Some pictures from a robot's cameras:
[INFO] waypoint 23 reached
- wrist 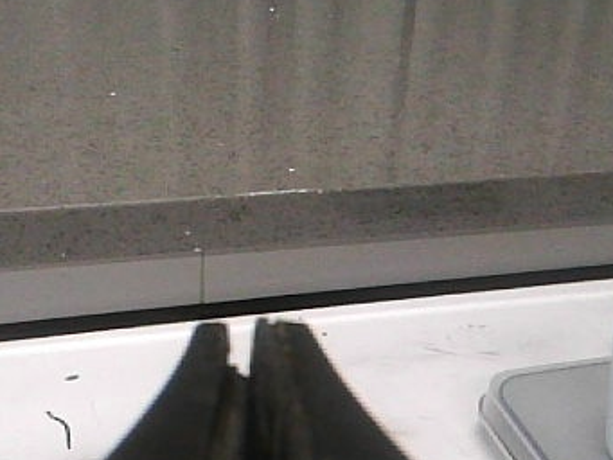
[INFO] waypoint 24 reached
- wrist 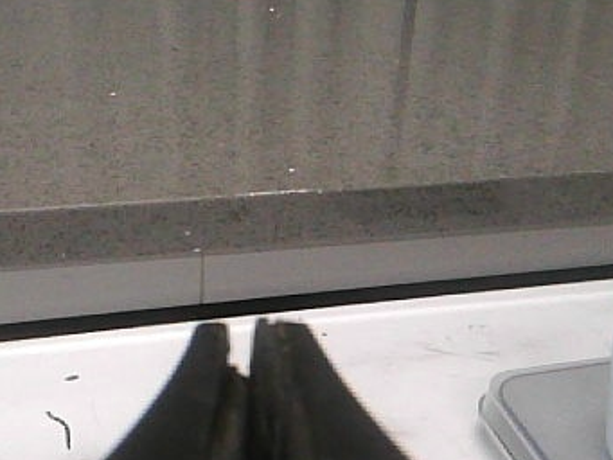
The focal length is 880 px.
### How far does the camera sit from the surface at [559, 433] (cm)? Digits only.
46.9

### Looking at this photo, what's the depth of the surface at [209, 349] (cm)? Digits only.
11.4

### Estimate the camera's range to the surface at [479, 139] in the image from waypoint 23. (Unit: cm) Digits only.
66.3

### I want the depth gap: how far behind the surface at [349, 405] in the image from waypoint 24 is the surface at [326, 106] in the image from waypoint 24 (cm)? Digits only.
61.0

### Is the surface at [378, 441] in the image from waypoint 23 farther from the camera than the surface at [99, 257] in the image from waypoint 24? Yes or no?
No

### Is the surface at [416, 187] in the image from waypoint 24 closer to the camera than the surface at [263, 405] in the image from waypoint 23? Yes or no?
No

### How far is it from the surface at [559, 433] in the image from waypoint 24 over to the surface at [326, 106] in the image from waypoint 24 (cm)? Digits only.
33.3

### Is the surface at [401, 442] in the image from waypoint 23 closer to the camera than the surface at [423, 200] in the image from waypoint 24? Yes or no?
Yes

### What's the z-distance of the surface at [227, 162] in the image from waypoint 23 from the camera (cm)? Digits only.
60.3

